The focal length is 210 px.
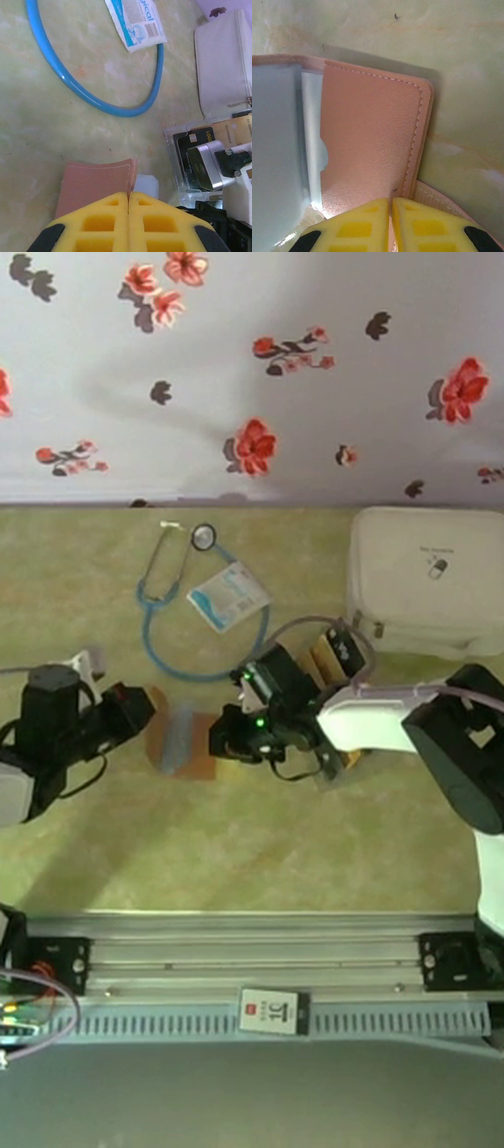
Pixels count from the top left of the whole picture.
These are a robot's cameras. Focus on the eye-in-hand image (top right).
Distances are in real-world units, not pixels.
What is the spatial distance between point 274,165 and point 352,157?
0.046 m

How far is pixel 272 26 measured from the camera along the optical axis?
0.515ft

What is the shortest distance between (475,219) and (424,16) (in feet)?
0.246

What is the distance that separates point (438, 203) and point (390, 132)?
0.113 ft

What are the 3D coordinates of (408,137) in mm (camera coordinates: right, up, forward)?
(12, -4, 81)

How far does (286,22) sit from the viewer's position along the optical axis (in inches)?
5.55

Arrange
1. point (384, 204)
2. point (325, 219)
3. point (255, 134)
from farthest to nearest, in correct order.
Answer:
point (325, 219)
point (255, 134)
point (384, 204)

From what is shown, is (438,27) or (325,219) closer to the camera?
(438,27)

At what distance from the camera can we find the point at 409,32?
7.7cm

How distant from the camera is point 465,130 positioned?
6.9 centimetres

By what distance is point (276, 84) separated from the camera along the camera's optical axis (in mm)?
105

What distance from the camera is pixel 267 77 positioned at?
0.102 meters

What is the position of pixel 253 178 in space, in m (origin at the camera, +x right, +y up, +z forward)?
(-0.064, -0.027, 0.108)

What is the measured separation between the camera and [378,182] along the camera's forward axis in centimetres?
9.5

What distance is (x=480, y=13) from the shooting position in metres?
0.060

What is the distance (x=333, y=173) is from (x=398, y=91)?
0.063m

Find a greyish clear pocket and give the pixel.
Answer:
(261,147)

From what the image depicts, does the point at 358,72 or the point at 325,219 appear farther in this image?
the point at 325,219
